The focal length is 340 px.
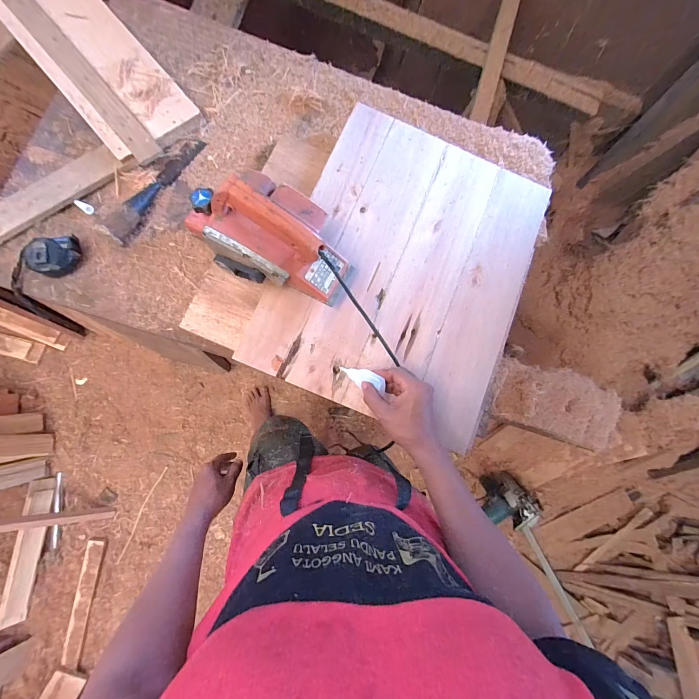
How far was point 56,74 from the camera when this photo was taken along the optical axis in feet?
2.004

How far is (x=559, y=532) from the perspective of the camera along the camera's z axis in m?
1.567

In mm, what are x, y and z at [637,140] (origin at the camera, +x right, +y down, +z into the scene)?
(1043, -757, 1212)

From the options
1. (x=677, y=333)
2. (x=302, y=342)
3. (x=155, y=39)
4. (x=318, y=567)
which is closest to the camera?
(x=318, y=567)

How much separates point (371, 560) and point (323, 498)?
13.3 centimetres

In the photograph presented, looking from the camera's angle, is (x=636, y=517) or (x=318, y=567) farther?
(x=636, y=517)

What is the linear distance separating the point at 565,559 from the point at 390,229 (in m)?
1.825

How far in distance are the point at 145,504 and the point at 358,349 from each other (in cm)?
132.3

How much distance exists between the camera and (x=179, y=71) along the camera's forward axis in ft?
2.142

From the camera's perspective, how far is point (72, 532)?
4.320 feet

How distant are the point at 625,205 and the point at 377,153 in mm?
1284

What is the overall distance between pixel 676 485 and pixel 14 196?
2348 mm

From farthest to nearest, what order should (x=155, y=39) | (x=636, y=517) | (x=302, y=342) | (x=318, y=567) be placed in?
(x=636, y=517) > (x=155, y=39) > (x=302, y=342) > (x=318, y=567)

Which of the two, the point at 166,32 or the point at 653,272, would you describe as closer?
the point at 166,32

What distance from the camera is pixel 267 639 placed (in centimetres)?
19.8

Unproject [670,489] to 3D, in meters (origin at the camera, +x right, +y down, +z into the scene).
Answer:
(1.425, 0.621, 1.486)

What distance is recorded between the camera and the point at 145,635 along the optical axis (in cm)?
34.7

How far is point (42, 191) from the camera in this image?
1.856 feet

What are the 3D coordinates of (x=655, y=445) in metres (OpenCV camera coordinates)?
(1.171, 0.365, 1.282)

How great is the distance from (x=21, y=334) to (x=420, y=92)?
6.213ft

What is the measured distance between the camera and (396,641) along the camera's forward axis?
20.3 centimetres

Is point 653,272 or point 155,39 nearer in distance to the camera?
point 155,39

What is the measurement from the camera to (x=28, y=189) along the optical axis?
22.18 inches
